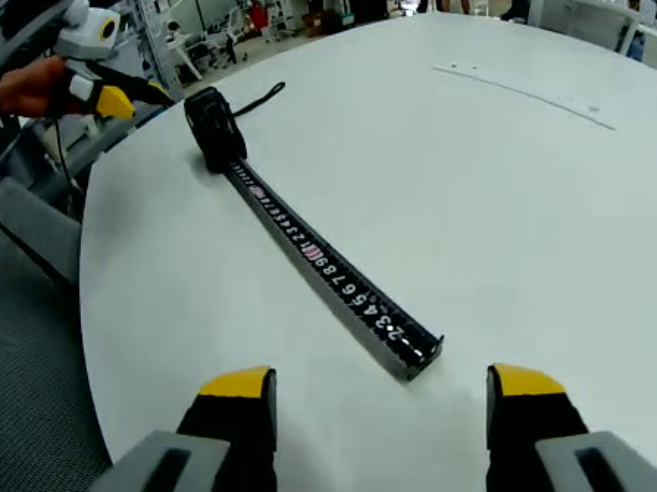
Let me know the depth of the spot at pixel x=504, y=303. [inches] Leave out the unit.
6.3
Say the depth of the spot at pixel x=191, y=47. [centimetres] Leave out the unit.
354.8
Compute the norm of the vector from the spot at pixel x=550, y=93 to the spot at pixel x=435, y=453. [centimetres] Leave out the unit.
44.6
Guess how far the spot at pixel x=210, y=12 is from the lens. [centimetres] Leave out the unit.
413.1
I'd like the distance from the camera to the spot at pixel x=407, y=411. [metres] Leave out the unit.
0.138
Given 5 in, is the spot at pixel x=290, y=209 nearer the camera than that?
no
